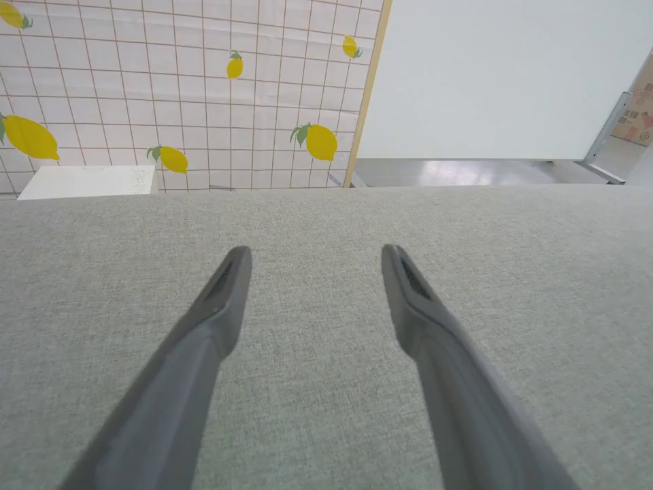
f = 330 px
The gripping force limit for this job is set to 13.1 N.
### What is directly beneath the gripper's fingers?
A grey fabric-like surface

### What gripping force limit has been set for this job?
13.1 N

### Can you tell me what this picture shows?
Two dark gripper fingers reach over an empty grey fabric-like surface, with a lemon-patterned grid backdrop and a plain pale panel behind it.

### Distance of the spot at pixel (409,390) from camera < 20 centimeters?
Yes

### By how much does the camera's distance to the spot at pixel (583,229) exceed its distance to the spot at pixel (481,384)? Measure in cm.
24 centimeters

### The lemon-patterned tiled wall at (107,94) is less than 85 centimeters from camera, true?
Yes

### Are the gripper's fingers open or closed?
The gripper's fingers are open.

